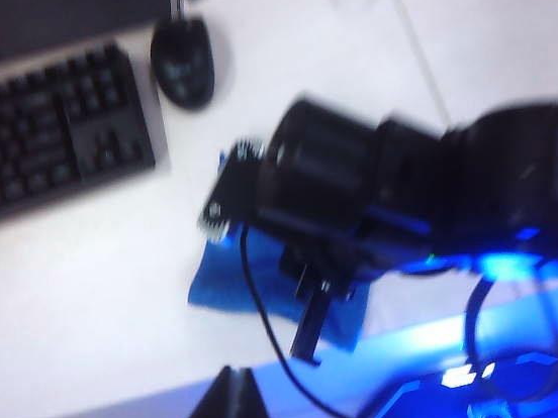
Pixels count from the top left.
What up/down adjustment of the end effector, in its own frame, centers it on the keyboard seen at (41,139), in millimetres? Go 94mm down.
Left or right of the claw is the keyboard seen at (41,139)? Left, that's it.
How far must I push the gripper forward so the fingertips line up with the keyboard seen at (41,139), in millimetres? Estimated 345mm.
